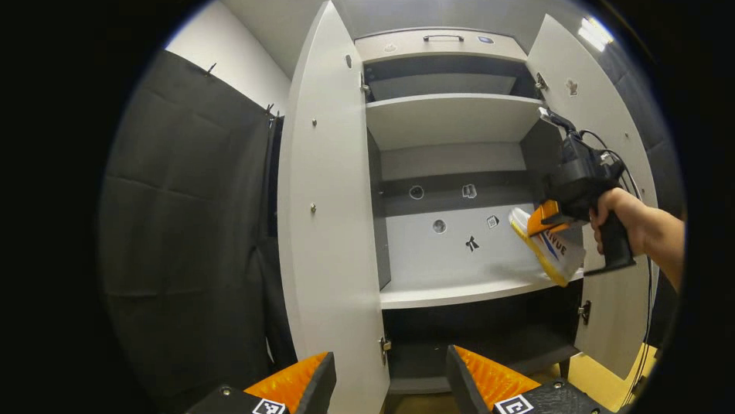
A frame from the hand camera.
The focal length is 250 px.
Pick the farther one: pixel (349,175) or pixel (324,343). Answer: pixel (349,175)
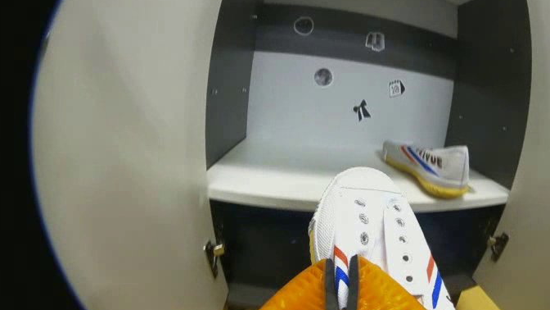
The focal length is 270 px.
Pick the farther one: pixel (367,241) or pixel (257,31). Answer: pixel (257,31)
